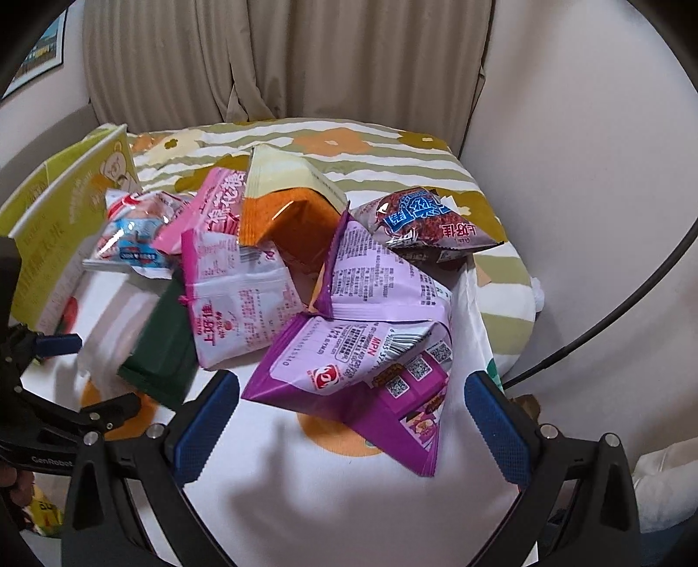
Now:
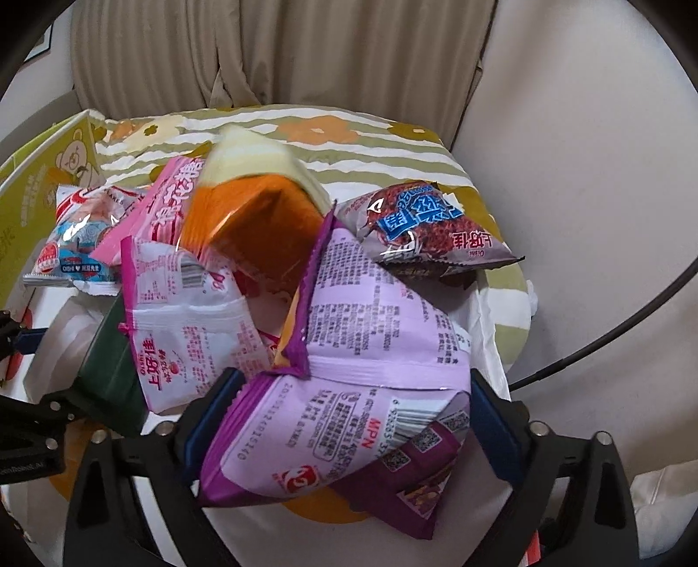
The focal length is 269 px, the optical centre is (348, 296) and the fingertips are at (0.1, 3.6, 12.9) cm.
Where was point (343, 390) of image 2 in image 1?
[355, 323]
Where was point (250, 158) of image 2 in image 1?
[282, 174]
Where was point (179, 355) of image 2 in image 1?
[234, 314]
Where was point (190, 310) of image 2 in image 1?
[247, 277]
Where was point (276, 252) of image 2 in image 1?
[307, 243]
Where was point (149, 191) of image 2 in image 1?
[193, 197]
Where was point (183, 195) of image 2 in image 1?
[230, 200]
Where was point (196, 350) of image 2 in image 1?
[249, 308]
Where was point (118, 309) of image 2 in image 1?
[175, 287]
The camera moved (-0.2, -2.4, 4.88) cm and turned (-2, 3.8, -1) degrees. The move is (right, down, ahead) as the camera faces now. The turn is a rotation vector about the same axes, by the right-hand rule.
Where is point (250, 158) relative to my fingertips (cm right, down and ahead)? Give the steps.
Same point in image 1: (282, 174)
Lens distortion: too large to triangulate
Depth by eye ~ 11.2 cm
Right of the camera ~ -4.8 cm
Down from the camera ~ -6.7 cm
Offset = (right, down, depth) - fingertips = (-4.8, -6.7, 11.2) - (0.1, 3.6, 12.9) = (-4.9, -10.3, -1.7) cm
Between the fingers? no
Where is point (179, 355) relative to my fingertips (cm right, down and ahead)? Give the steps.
Same point in image 1: (234, 314)
Lens distortion: too large to triangulate
Depth by eye ~ 11.2 cm
Right of the camera ~ -8.4 cm
Down from the camera ~ 2.9 cm
Offset = (right, down, depth) - fingertips = (-8.4, 2.9, 11.2) - (0.1, 3.6, 12.9) = (-8.5, -0.7, -1.7) cm
Between the fingers? no
